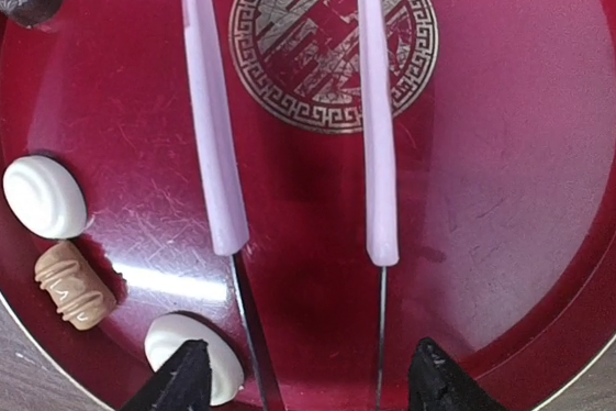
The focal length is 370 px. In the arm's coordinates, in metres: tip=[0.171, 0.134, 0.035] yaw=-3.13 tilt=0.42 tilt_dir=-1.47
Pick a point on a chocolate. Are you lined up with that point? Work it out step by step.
Chocolate: pixel (66, 275)
Spot straight below the gripper: (310, 322)
Gap right in the image ≈ -0.084 m
Gap up in the image ≈ 0.016 m
Image right, in the arm's axes = (cos(yaw), sin(yaw)) = (cos(-3.13), sin(-3.13)) = (-1.000, -0.012)
Image up, in the arm's axes = (-sin(yaw), cos(yaw)) = (0.012, -1.000)
Move = gap right × image right + gap up × image up = -0.084 × (-1.000, -0.012) + 0.016 × (0.012, -1.000) = (0.084, -0.015) m
Goal = tip + move = (0.171, 0.134) + (0.084, -0.015) = (0.255, 0.119) m
Distance to move = √(0.084² + (-0.015)²) = 0.085 m
Lined up (within 0.02 m)? 0.085 ≥ 0.02, so no
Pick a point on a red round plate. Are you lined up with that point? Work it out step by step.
Red round plate: pixel (517, 8)
Spot straight below the gripper: (310, 322)
Gap right in the image ≈ 0.078 m
Gap up in the image ≈ 0.109 m
Image right, in the arm's axes = (cos(yaw), sin(yaw)) = (cos(-3.13), sin(-3.13)) = (-1.000, -0.012)
Image up, in the arm's axes = (-sin(yaw), cos(yaw)) = (0.012, -1.000)
Move = gap right × image right + gap up × image up = 0.078 × (-1.000, -0.012) + 0.109 × (0.012, -1.000) = (-0.077, -0.110) m
Goal = tip + move = (0.171, 0.134) + (-0.077, -0.110) = (0.094, 0.024) m
Distance to move = √((-0.077)² + (-0.110)²) = 0.134 m
Lined up (within 0.02 m)? 0.134 ≥ 0.02, so no
